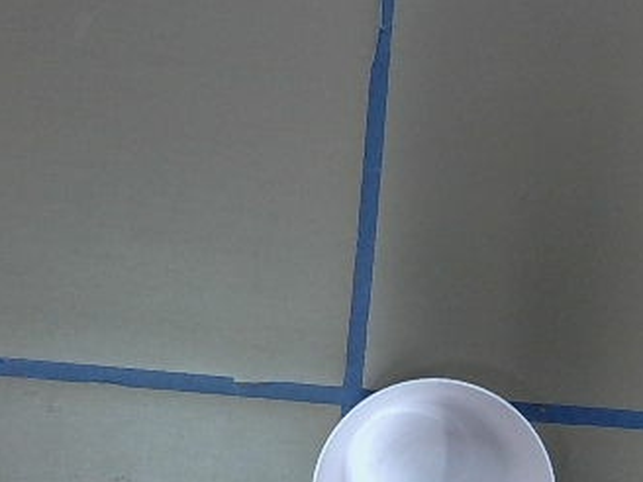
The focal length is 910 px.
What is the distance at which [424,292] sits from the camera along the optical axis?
1.595 feet

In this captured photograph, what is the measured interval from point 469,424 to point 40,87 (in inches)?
11.48

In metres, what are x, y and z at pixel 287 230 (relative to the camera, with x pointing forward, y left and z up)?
(0.493, 0.018, 0.006)

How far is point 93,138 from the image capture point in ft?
1.651

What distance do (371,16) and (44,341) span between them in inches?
9.75

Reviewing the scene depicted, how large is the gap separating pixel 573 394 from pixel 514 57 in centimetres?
18.3

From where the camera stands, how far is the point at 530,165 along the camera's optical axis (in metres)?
0.487

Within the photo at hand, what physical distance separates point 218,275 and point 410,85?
0.145 m

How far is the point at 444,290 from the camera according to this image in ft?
1.593

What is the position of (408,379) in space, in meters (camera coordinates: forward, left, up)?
(0.484, -0.047, -0.074)

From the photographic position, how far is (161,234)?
498 mm

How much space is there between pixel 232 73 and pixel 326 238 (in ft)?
0.331

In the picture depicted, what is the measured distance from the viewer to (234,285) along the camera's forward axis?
49.3 cm

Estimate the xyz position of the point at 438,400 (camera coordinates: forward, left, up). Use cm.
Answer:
(47.1, -6.1, -8.4)

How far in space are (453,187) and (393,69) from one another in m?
0.070

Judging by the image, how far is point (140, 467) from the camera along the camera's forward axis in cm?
49.0

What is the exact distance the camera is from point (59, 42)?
507mm

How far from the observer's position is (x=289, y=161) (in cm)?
49.6
